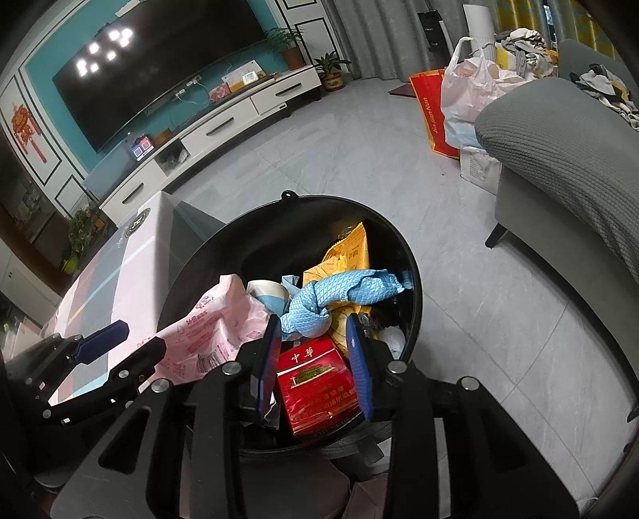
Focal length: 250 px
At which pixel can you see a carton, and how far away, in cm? (315, 383), 16.9 centimeters
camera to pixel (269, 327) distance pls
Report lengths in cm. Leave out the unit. 10.6
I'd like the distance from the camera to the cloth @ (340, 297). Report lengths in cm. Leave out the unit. 18.7
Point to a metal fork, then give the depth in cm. not found
